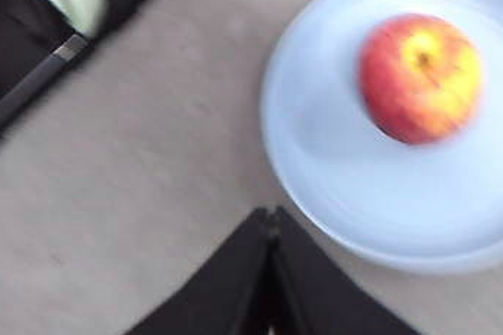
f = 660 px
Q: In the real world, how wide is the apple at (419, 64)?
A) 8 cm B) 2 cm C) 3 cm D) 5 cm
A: A)
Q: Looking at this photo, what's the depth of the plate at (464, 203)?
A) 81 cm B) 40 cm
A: B)
